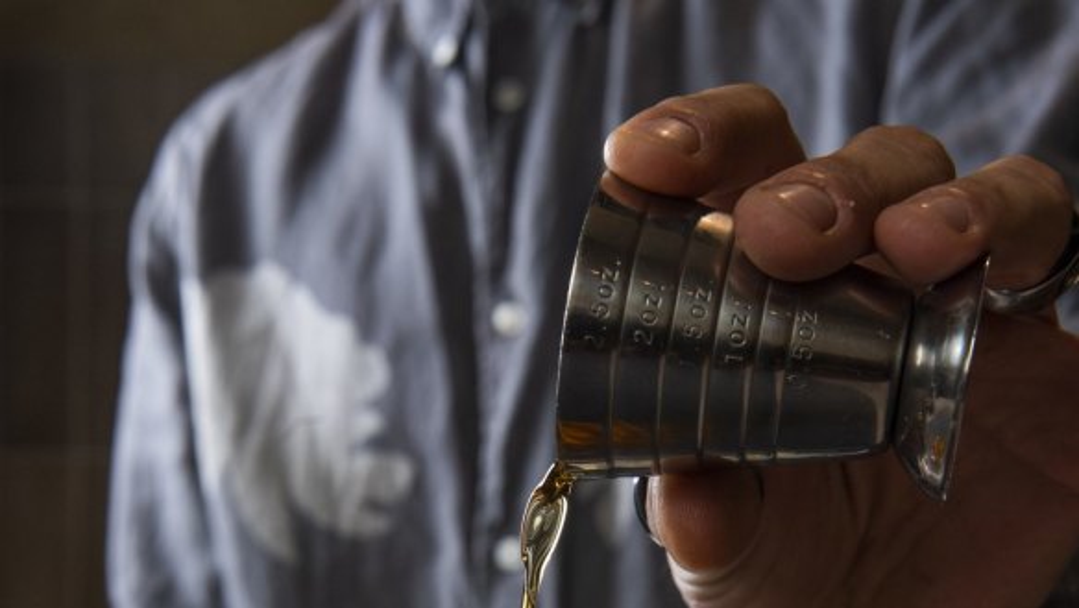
> What's the distance between the stainless steel measuring jigger seen at (749, 353) and the surface at (830, 353)?
15 mm
> What's the distance between the surface at (913, 364) and the surface at (793, 226)?
32 mm
> what depth is the stainless steel measuring jigger seen at (749, 353) at
456 mm
> How far is the surface at (913, 364) from me, looking through this camera?
455 mm
> Judge whether the surface at (793, 226) lies more than 820 mm away from the camera.
No
